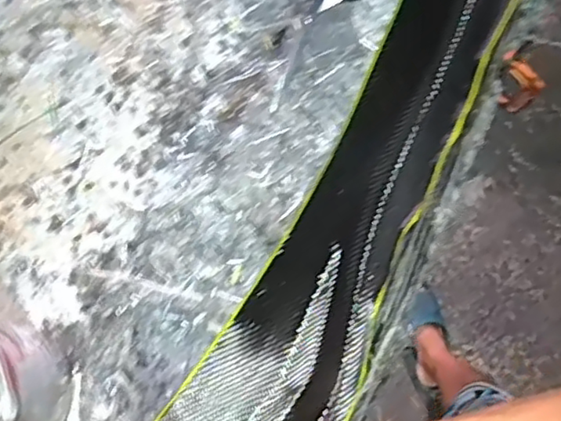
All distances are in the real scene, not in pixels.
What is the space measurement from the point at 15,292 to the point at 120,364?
14.8 centimetres

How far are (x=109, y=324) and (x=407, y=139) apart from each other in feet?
1.300

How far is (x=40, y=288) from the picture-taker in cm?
70.1

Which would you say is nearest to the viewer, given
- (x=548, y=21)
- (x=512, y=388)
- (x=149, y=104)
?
(x=149, y=104)

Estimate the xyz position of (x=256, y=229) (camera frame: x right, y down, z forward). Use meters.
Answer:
(-0.028, 0.021, 0.702)

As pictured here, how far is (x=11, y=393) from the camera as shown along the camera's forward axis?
0.502 m

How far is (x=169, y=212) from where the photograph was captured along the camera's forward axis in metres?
0.720

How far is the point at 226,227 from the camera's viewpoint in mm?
709

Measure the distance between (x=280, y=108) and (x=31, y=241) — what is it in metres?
0.334

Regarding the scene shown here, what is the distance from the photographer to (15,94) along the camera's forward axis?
2.470ft

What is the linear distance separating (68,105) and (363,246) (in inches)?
15.92

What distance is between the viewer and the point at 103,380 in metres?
0.677

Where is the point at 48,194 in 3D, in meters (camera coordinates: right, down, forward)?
(-0.278, -0.020, 0.732)

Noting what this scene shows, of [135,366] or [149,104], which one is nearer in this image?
[135,366]

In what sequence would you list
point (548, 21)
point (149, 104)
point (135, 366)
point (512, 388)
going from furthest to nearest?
point (548, 21)
point (512, 388)
point (149, 104)
point (135, 366)

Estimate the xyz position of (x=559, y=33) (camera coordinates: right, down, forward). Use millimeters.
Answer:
(758, -482, 1640)

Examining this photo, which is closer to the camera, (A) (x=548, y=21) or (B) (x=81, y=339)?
(B) (x=81, y=339)

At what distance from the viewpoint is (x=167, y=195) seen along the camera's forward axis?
72.6 centimetres

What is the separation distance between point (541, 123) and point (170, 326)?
1.218m

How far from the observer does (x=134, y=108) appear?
749 mm

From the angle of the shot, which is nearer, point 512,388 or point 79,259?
point 79,259

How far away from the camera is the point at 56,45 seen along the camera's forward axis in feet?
2.515

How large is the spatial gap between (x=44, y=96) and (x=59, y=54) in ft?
0.193
